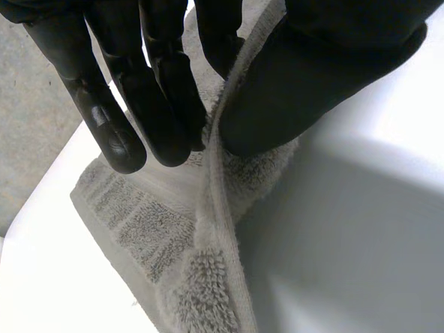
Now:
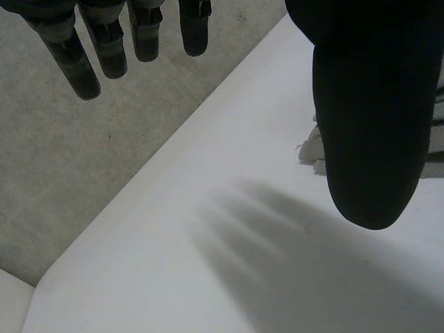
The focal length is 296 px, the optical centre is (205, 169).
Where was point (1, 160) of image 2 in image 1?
out of view
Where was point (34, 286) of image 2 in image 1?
[3, 236]
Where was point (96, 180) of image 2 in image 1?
[45, 128]
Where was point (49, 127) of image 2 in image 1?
out of view
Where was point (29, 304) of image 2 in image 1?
[1, 250]
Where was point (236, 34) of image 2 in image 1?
out of view
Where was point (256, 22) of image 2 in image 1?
out of view
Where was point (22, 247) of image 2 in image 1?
out of view
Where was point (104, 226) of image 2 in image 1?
[60, 170]
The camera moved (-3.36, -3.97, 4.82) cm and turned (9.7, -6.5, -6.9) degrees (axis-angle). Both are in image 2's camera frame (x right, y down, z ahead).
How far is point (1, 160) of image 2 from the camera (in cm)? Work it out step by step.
In image 1: out of view, so can't triangulate
Depth: about 58.7 cm
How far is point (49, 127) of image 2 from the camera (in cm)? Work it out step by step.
In image 1: out of view, so can't triangulate
Depth: about 60.6 cm
